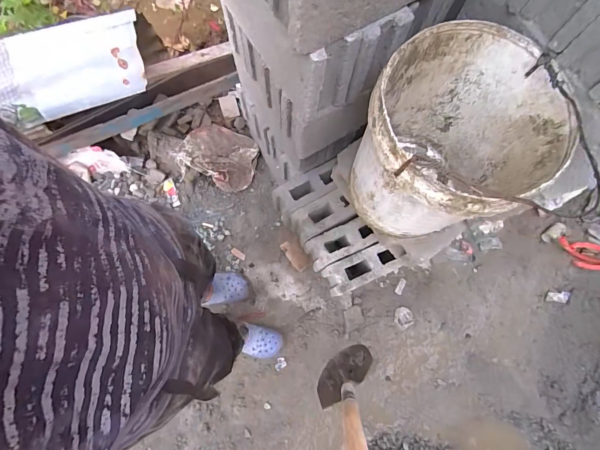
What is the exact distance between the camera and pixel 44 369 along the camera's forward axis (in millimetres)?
218

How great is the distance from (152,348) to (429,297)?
1253 millimetres

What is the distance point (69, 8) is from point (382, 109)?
1426 mm

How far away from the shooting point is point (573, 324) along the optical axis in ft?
4.276

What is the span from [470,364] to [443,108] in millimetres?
1036

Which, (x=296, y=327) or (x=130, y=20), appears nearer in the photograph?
(x=130, y=20)

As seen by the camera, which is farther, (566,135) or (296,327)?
(296,327)

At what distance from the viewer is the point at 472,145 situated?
737 millimetres

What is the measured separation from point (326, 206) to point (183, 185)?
651 millimetres

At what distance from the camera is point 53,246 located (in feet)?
0.763

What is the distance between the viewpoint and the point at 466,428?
123.9 cm

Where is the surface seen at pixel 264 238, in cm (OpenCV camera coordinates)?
(-14.8, 5.5, 139.8)

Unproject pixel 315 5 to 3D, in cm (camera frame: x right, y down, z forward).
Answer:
(1.9, -28.0, 43.0)

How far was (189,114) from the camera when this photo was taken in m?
1.446

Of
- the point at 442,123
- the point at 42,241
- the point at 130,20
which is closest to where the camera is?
the point at 42,241

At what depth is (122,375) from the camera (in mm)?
285

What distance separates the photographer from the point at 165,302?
354 millimetres

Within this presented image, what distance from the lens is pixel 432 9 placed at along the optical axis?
58.2 centimetres

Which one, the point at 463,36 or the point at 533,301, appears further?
the point at 533,301

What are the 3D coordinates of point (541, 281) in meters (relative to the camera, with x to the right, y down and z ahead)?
(0.982, 0.230, 1.365)

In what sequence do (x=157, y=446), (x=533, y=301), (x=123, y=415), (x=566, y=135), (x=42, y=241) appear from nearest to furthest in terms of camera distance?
(x=42, y=241) < (x=123, y=415) < (x=566, y=135) < (x=157, y=446) < (x=533, y=301)

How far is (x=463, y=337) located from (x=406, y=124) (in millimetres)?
939

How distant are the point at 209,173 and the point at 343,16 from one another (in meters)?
0.915
